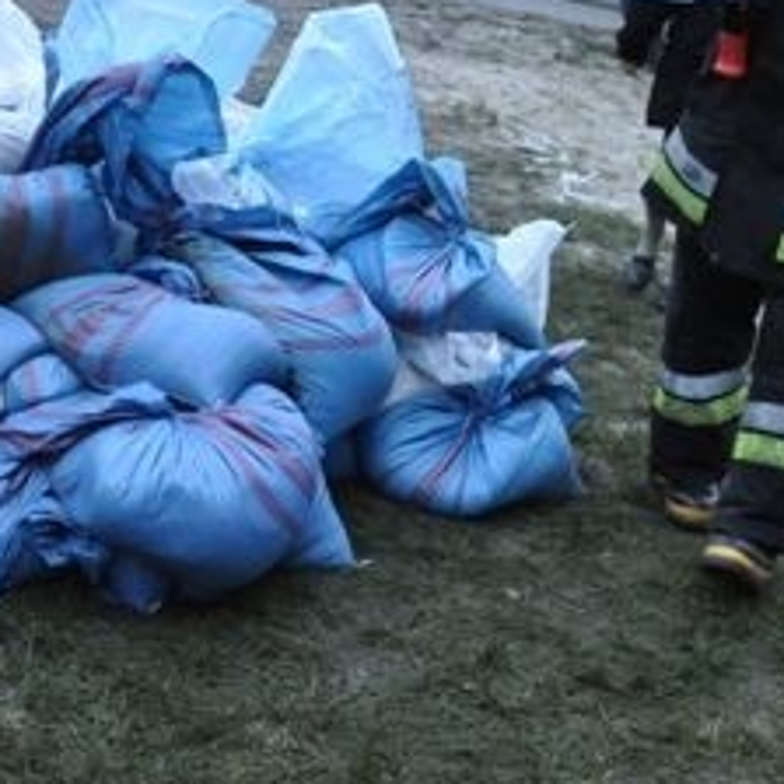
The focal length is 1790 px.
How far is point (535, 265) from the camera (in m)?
4.719
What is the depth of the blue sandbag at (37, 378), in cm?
349.2
